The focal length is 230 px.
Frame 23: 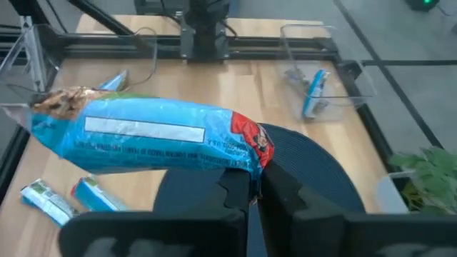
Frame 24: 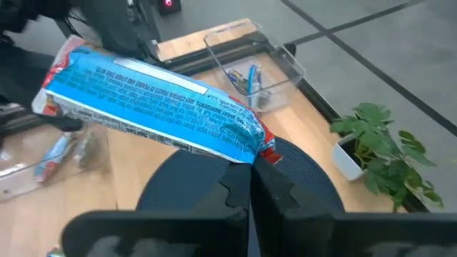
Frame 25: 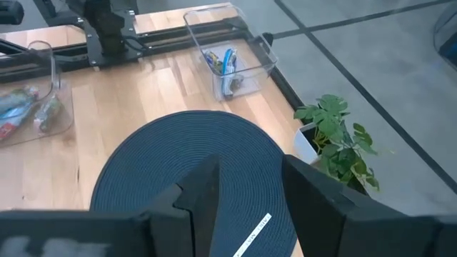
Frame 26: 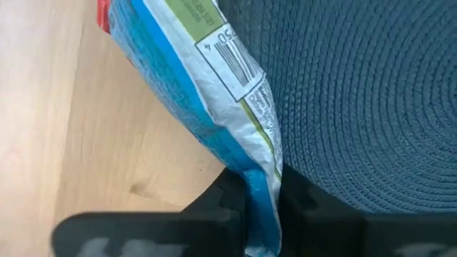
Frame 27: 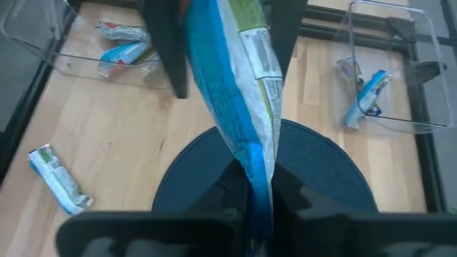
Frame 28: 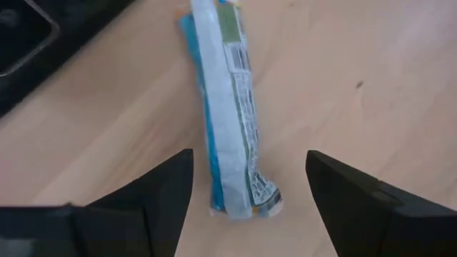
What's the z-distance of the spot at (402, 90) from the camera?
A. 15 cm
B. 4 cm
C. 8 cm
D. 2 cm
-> A
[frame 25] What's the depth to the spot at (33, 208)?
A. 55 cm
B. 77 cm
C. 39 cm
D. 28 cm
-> C
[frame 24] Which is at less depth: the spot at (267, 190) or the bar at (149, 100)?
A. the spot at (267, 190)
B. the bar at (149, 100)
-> A
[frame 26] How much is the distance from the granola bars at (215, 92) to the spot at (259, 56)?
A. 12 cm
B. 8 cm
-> B
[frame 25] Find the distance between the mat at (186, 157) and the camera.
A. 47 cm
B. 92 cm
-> A
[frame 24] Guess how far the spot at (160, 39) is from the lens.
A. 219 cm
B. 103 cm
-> A
